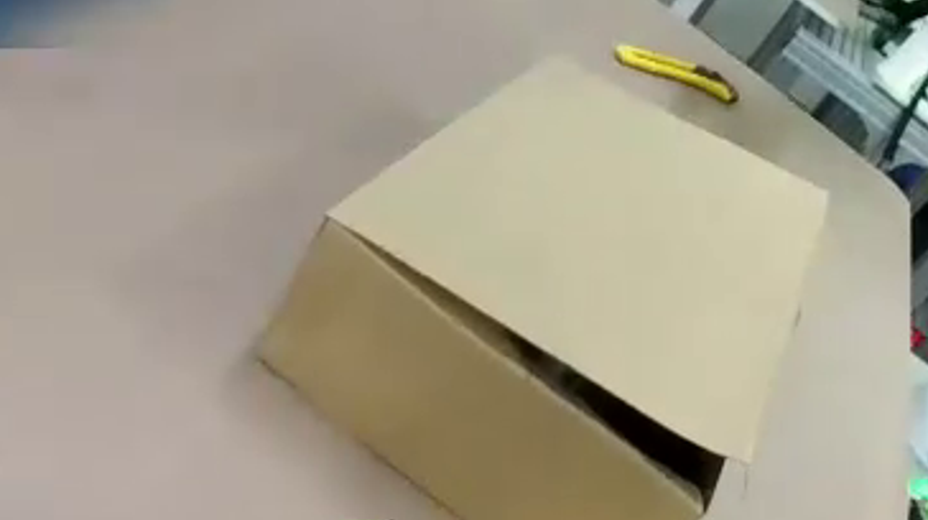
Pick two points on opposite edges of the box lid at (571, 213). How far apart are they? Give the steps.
Actual size ≈ 18.3 cm
Edges: (434, 137), (789, 334)
Apparent size = √((789 − 434)² + (334 − 137)²) = 406 px
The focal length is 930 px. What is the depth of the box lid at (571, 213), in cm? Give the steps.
Distance from the camera = focal length × actual size / apparent size = 930 × 18.3 / 406 = 41.9 cm
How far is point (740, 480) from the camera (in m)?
0.495
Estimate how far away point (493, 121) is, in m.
0.441
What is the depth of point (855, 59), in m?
1.792
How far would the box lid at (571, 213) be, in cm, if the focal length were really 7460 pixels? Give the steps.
Distance from the camera = focal length × actual size / apparent size = 7460 × 18.3 / 406 = 336.3 cm
